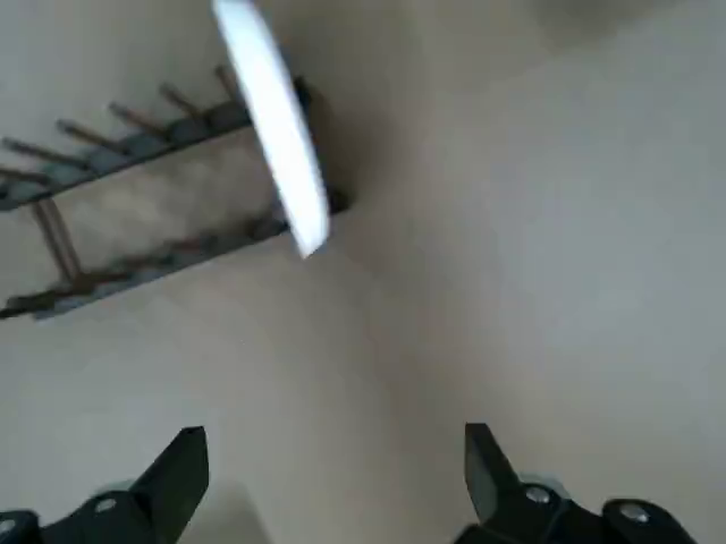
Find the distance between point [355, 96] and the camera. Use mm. Approx. 420mm
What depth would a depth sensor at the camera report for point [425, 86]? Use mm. Approx. 423mm
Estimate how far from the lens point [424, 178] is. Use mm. Approx. 430mm
